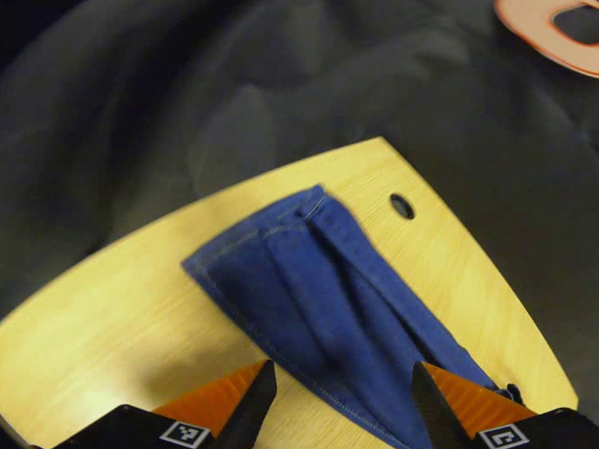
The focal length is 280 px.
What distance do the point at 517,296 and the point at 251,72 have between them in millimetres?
880

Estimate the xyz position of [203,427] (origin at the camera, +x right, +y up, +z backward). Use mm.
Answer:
(-41, -83, -71)

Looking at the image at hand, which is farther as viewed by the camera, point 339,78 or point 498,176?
point 339,78

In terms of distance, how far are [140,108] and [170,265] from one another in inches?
18.21

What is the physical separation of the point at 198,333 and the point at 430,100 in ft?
1.823

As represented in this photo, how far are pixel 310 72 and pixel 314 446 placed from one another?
729 mm

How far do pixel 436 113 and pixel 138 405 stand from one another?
0.649 metres

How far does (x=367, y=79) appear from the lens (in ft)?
1.620

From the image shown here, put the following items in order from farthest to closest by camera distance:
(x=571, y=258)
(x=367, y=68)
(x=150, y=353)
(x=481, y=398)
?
(x=367, y=68) > (x=571, y=258) > (x=150, y=353) > (x=481, y=398)

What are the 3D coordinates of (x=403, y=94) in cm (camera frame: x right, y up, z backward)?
(19.1, 30.3, -46.7)

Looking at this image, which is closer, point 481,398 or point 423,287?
point 481,398

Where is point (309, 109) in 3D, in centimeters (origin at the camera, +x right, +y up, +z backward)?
(1.3, 30.9, -60.2)

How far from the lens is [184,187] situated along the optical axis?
2.864 ft

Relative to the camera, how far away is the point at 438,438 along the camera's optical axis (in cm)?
7.0

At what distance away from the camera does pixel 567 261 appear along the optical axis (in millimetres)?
342

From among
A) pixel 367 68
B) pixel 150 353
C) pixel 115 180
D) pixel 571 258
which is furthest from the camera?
pixel 115 180

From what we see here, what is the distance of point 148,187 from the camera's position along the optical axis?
79.3 cm

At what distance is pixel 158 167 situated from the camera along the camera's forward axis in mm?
751

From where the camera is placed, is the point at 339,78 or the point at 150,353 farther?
the point at 339,78

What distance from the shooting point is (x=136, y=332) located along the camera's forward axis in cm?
20.8

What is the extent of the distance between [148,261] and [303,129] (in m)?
0.525

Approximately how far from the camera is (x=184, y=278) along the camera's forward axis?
0.263 meters

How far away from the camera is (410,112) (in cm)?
47.9
